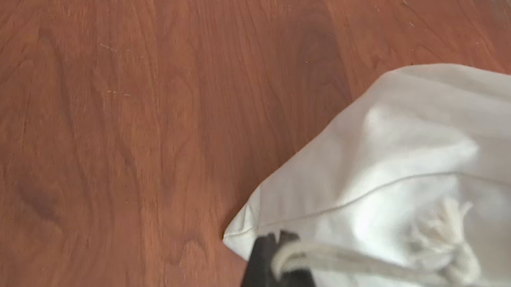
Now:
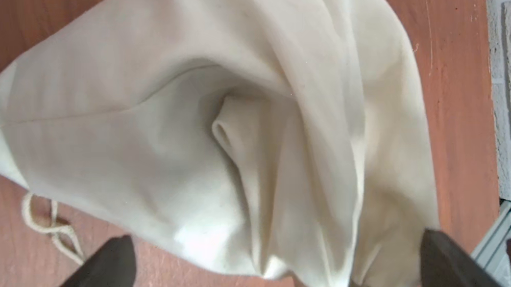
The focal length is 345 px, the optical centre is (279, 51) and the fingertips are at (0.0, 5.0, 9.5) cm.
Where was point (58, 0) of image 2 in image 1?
[272, 149]
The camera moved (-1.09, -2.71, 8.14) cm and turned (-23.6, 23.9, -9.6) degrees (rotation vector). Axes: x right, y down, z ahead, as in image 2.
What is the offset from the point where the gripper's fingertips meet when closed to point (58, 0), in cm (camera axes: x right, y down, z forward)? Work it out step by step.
Match in image 1: (272, 149)
Lens distortion: small
With the camera's turn undone = (272, 149) rotated by (23.6, -23.9, 9.6) degrees = (113, -11)
Shift in x = 113 − 58 = 55 px
Pixels from centre = 113 − 279 = -166 px
Depth = (focal length × move right − pixels from centre × move ahead) ÷ shift = (345 × (-1.09) − (-166) × 8.14) ÷ 55 = (-376.05 − (-1351.24)) ÷ 55 = 975.19 ÷ 55 = 17.7 cm
Right of the camera = (x − centre x) × depth ÷ focal length = (58 − 279) × 17.7 ÷ 345 = -11.3 cm
Down from the camera = (y − centre y) × depth ÷ focal length = (0 − 51) × 17.7 ÷ 345 = -2.6 cm
Offset = (right, down, depth) − fingertips = (-11.3, -2.6, 17.7) − (0.0, 5.0, 9.5) = (-11.3, -7.6, 8.2) cm
If I closed now, would that point be between the fingertips? no
